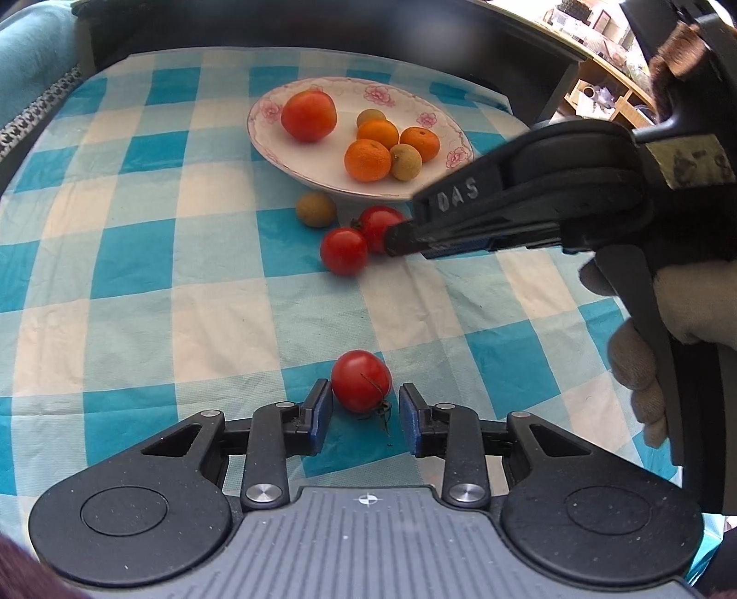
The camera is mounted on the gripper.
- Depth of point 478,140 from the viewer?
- About 328 mm from the camera.
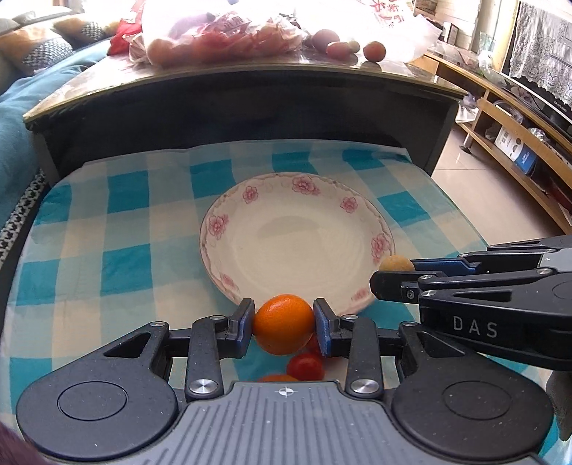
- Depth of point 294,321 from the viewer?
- About 132 mm from the camera.
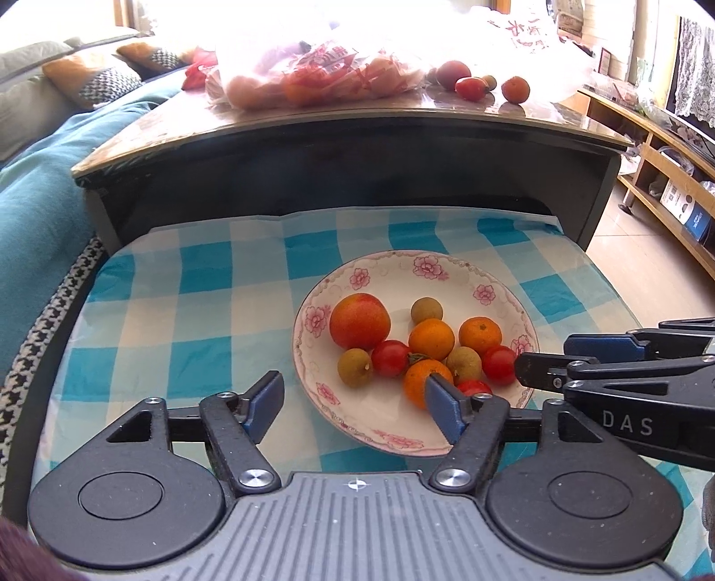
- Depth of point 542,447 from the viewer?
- About 65 mm from the camera.
